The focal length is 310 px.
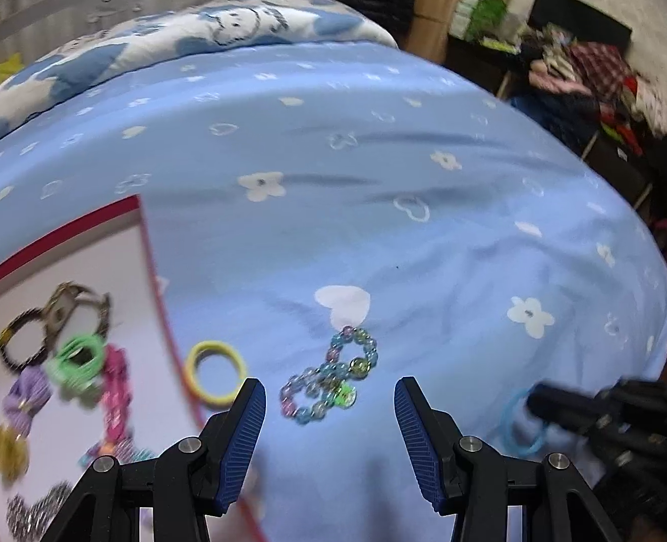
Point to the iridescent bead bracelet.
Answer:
[330,381]

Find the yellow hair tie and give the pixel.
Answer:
[217,373]

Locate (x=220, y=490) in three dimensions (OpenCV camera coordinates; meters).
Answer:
(-0.028, 0.053, 0.058)

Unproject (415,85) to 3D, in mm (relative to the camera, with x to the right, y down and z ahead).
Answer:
(188, -435, 613)

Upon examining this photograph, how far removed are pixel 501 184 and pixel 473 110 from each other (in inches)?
12.57

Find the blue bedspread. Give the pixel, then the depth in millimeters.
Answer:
[426, 242], 262 millimeters

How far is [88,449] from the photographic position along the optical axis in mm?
117

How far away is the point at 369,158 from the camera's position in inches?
13.57

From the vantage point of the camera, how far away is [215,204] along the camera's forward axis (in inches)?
10.35

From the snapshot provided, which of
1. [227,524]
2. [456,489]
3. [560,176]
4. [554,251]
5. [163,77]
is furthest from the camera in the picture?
[163,77]

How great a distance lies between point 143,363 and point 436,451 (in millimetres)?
173

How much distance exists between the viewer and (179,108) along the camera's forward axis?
1.318 ft

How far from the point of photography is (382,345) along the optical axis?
0.630 ft

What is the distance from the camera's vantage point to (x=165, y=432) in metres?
0.136

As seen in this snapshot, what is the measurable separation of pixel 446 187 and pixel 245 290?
0.251m

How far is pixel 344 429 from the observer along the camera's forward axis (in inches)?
6.08

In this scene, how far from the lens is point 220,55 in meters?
0.663

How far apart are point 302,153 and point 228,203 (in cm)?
11.5

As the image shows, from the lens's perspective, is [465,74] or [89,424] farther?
[465,74]
